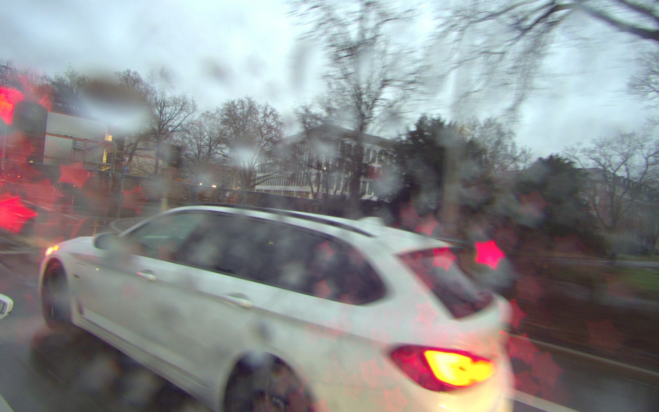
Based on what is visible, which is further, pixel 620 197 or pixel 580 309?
pixel 620 197

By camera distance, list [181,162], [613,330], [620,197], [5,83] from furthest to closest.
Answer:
[5,83]
[620,197]
[181,162]
[613,330]

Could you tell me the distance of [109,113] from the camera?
6731 centimetres

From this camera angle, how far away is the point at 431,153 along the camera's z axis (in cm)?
2368

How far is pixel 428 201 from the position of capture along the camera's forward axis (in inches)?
937

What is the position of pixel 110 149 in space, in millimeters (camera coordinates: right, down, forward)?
(-32426, -9355, 49849)

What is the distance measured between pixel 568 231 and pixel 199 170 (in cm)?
6439

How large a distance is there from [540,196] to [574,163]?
5341 mm

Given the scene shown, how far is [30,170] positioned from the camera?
36.0 metres

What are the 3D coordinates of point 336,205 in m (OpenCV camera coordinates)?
(0.43, -0.67, 24.30)

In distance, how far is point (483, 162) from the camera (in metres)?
34.2

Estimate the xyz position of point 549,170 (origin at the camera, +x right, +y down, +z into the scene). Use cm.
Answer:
(2323, -456, 3595)

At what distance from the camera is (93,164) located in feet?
147

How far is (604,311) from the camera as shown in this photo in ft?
19.6

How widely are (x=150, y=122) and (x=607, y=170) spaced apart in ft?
232

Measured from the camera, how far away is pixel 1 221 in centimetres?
879

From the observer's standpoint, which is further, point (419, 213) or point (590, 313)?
point (419, 213)

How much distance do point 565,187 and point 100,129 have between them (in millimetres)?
56932

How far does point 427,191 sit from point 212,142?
44510mm

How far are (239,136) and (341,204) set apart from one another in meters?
42.4

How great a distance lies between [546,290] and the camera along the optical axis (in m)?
5.43

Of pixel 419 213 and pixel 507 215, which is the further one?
pixel 507 215

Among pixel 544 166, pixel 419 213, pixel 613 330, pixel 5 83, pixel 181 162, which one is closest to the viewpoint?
pixel 613 330
